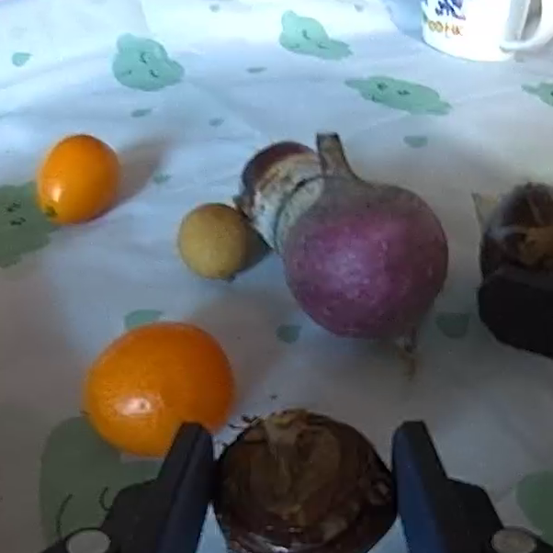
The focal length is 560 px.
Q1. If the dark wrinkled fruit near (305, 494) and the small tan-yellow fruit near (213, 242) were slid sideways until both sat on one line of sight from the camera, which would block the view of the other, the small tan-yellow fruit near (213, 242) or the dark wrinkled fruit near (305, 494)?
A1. The dark wrinkled fruit.

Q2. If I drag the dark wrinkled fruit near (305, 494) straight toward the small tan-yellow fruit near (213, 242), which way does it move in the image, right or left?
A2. Left.

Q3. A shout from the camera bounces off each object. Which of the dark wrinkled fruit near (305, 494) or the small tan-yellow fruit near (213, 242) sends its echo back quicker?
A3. The dark wrinkled fruit.

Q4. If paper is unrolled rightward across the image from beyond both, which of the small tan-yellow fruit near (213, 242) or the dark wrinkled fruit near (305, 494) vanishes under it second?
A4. The dark wrinkled fruit.

